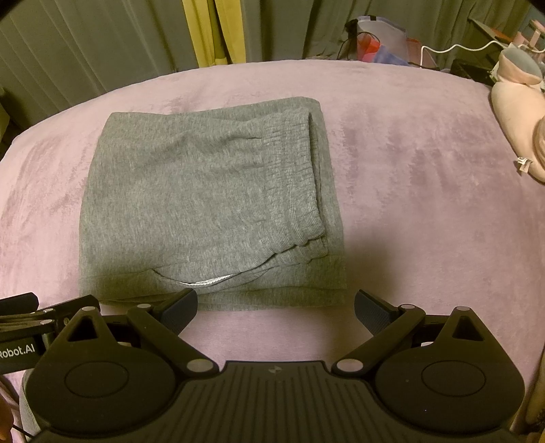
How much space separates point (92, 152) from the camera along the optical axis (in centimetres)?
34.6

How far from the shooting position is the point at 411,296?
0.243 m

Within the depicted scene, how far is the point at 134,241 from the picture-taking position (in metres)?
0.262

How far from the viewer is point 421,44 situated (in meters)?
0.679

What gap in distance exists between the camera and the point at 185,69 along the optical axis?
960 millimetres

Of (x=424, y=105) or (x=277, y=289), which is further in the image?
(x=424, y=105)

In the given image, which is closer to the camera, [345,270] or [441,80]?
[345,270]

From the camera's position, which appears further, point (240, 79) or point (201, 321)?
point (240, 79)

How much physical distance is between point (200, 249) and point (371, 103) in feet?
1.075

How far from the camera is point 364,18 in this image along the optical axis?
2.452 ft

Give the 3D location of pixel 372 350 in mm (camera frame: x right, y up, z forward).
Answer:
(27, -34, 60)

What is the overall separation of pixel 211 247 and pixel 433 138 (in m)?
0.344

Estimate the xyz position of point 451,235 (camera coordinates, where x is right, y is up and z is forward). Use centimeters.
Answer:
(22.1, -1.0, 26.1)

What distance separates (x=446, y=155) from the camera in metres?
0.299

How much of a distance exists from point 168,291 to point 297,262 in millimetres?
130

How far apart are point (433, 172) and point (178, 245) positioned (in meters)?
0.334

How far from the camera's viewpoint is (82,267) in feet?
0.816

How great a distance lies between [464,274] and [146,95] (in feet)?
1.941

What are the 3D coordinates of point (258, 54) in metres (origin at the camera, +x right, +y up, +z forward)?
(-0.068, 0.741, 0.899)

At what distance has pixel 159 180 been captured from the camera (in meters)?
0.276

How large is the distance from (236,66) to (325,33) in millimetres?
768

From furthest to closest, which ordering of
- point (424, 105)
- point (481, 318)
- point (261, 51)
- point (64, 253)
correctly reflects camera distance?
point (261, 51)
point (424, 105)
point (64, 253)
point (481, 318)

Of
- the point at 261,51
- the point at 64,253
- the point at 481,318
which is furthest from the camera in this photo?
the point at 261,51
